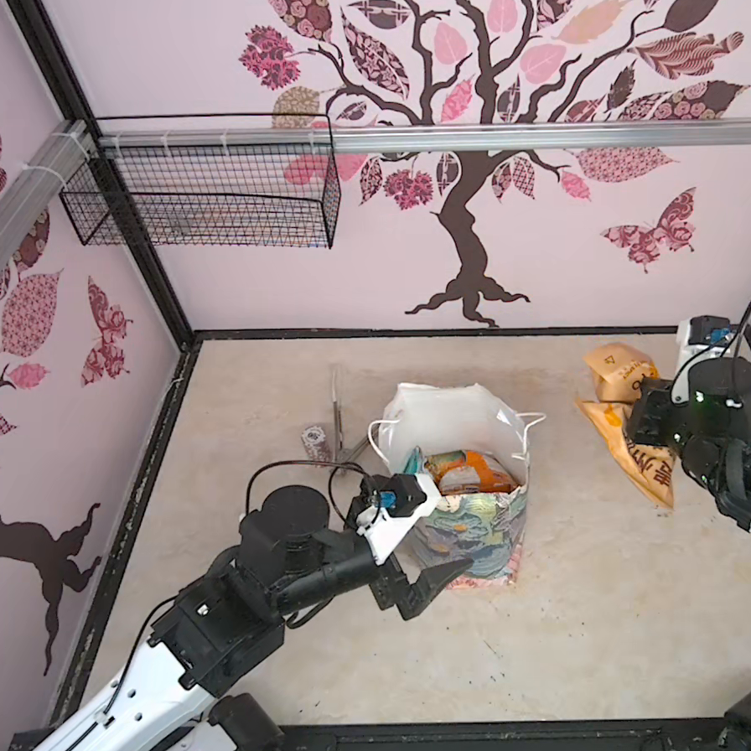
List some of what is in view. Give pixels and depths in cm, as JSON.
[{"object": "metal tongs", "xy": [336, 411], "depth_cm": 109.5}]
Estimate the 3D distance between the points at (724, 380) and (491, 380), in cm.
66.5
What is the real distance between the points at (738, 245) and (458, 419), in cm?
67.2
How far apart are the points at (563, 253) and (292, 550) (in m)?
0.840
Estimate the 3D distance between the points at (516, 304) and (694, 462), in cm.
70.8
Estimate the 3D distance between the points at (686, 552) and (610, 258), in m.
0.552
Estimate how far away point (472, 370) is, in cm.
117.7
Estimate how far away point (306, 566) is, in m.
0.523
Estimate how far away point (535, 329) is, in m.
1.244
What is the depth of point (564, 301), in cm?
124.4
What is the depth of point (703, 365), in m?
0.550
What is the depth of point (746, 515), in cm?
50.5
